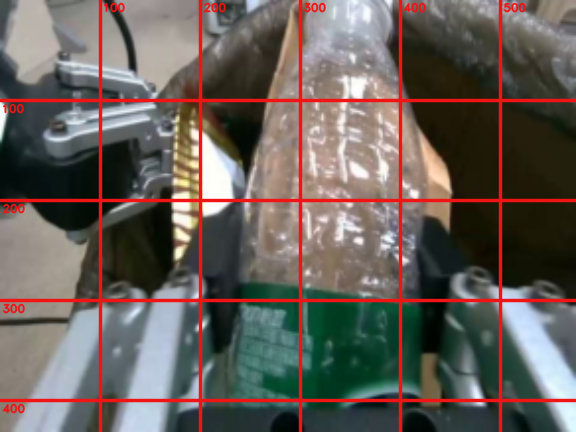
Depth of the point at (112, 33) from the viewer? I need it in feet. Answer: 5.7 ft
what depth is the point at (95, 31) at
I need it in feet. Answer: 5.8 ft
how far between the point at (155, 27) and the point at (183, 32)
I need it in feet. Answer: 0.7 ft
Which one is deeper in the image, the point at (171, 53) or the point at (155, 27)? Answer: the point at (155, 27)
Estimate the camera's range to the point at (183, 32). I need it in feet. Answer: 5.6 ft
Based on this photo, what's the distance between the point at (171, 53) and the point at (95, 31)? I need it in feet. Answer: 2.2 ft
